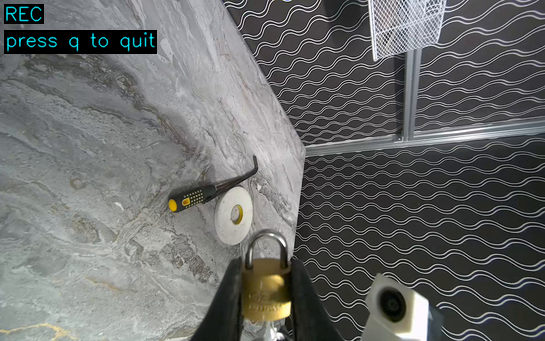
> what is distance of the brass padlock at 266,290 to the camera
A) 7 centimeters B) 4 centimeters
A
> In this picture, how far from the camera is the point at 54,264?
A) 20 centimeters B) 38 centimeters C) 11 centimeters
A
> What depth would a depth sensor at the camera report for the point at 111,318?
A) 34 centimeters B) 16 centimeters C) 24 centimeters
C
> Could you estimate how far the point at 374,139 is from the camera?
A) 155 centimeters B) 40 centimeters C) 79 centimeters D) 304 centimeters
C
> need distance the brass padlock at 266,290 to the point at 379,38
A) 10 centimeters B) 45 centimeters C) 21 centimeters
B
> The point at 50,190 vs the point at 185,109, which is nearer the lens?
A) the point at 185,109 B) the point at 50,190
B
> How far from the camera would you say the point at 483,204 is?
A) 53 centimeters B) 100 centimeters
A
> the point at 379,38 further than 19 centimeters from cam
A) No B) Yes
B
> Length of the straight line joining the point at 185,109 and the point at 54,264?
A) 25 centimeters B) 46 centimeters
A
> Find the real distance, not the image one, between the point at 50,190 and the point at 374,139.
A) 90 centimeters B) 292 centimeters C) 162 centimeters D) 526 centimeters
A
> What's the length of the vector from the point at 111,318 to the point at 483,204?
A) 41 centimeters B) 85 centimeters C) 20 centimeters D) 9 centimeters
B
